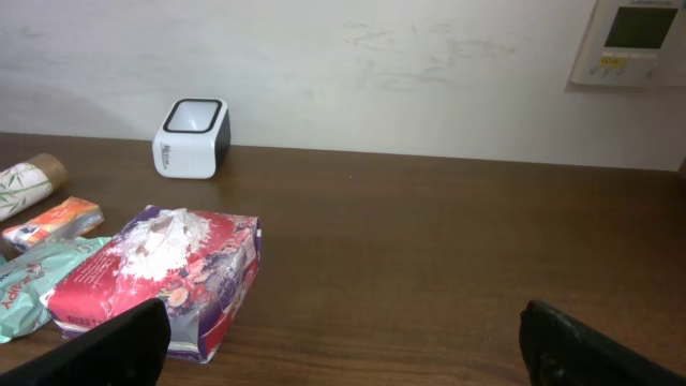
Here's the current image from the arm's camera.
Operator: How much farther forward along the tool axis is the pale green toilet tissue pack near (32, 273) than the fingertips? In mm, please.
Robot: 160 mm
Operator: Compared with the jaws, is the pale green toilet tissue pack near (32, 273) on the left or the right?
Robot: left
